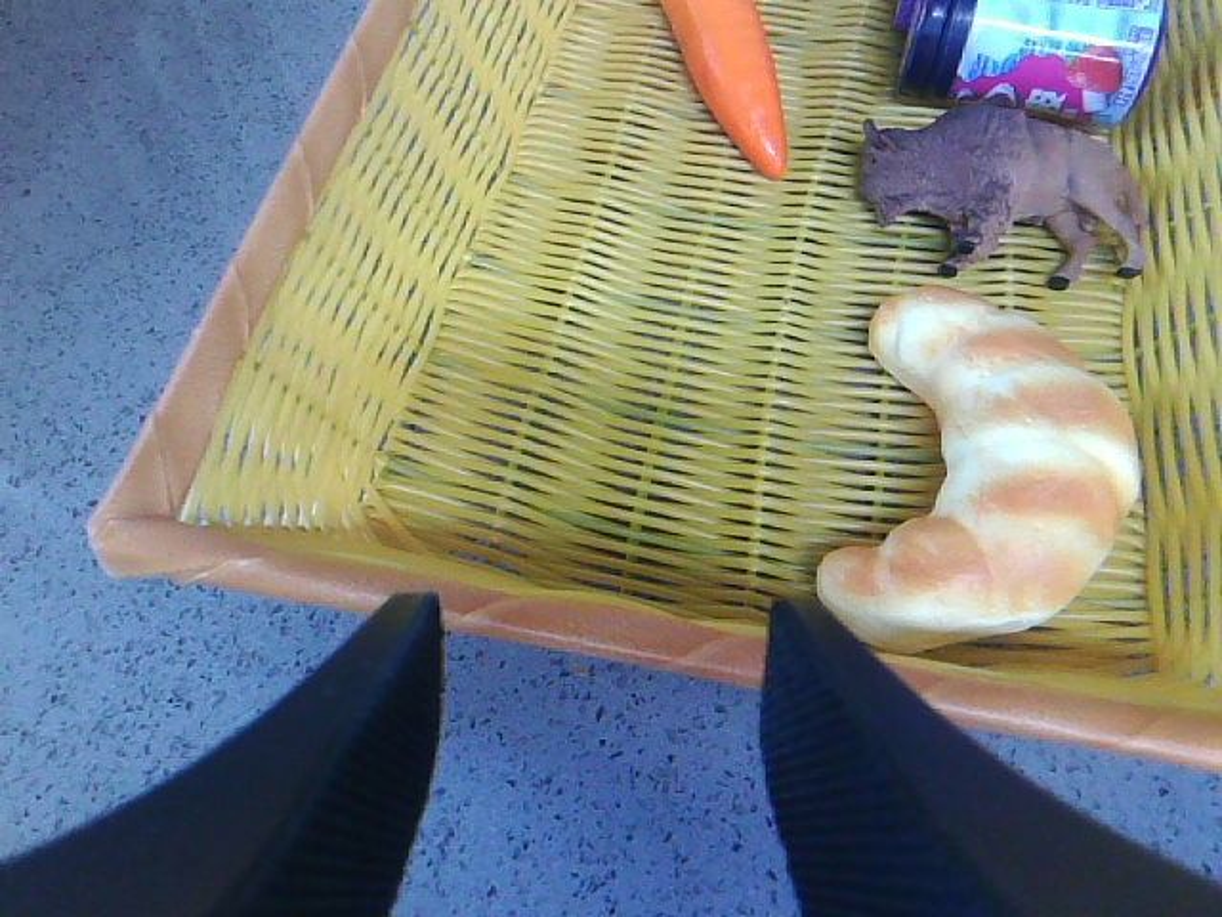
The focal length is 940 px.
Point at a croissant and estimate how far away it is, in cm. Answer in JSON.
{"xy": [1041, 486], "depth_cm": 24.0}
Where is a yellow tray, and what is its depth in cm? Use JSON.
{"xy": [527, 362], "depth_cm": 29.9}
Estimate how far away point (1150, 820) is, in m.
0.243
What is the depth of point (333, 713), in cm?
8.3
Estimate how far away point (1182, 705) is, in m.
0.195
